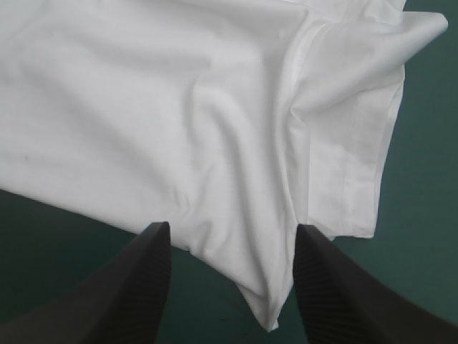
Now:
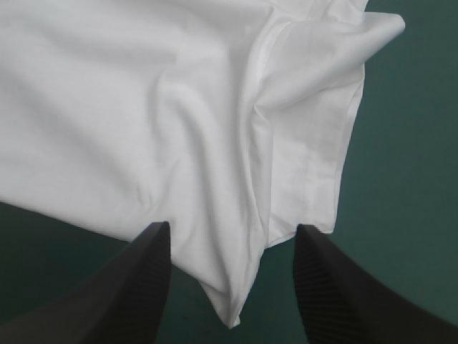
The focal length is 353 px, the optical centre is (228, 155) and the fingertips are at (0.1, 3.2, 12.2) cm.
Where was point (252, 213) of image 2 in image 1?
[290, 216]
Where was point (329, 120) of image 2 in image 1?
[368, 122]
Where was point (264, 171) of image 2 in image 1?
[301, 174]
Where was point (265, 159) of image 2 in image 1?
[302, 162]
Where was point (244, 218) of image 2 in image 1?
[281, 221]
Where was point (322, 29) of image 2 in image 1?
[359, 30]
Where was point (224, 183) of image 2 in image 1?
[260, 186]
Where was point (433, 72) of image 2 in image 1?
out of view
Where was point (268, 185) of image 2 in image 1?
[305, 189]
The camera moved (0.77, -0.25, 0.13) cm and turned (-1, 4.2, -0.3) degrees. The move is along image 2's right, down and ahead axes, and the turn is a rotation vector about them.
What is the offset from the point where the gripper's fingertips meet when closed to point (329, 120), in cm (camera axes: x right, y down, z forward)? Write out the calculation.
Same point in image 1: (368, 122)
Lens distortion: small, but there's too little parallax to triangulate reliably
Depth by eye ≈ 28.2 cm
Right of the camera = (x - centre x) · depth / focal length = (329 - 228) · 28.2 / 353 = 8.1 cm
Down from the camera = (y - centre y) · depth / focal length = (120 - 155) · 28.2 / 353 = -2.8 cm
From the fingertips = (right, down, depth) - fingertips = (8.1, -2.8, 28.2) - (0.1, 3.2, 12.2) = (8.0, -6.0, 16.0) cm
Would the fingertips close on that exact spot? no
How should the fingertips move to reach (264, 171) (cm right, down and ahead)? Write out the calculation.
Same point in image 1: (301, 174)
Lens distortion: small
Without the rotation = (301, 174) rotated by (1, -4.2, 0.3) degrees = (274, 168)
Disparity in x = 274 - 264 = 10 px
Pixels from centre = 274 - 228 = 46 px
Depth = (focal length · move right - pixels from centre · move ahead) / disparity = (353 · 0.77 - 46 · 0.13) / 10 = (271.81 - 5.98) / 10 = 265.83 / 10 = 26.6 cm
Right of the camera = (x - centre x) · depth / focal length = (264 - 228) · 26.6 / 353 = 2.7 cm
Down from the camera = (y - centre y) · depth / focal length = (171 - 155) · 26.6 / 353 = 1.2 cm
From the fingertips = (right, down, depth) - fingertips = (2.7, 1.2, 26.6) - (0.1, 3.2, 12.2) = (2.6, -2.0, 14.4) cm
Would the fingertips close on that exact spot? no
